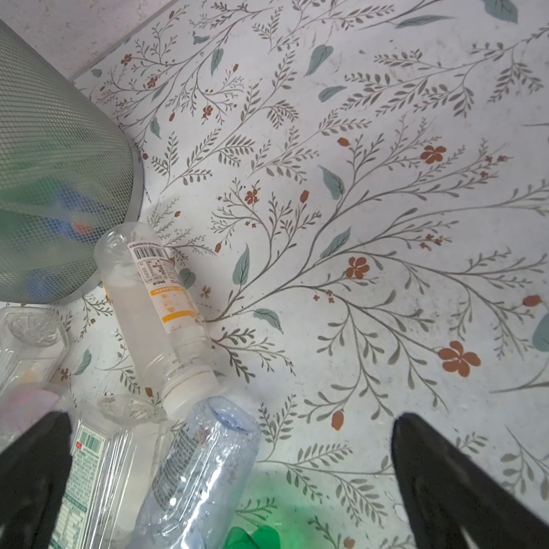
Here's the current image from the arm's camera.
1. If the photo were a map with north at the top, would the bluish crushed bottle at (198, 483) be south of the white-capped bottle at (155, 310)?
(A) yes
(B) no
A
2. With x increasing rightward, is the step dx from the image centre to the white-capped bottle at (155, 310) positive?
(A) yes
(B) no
B
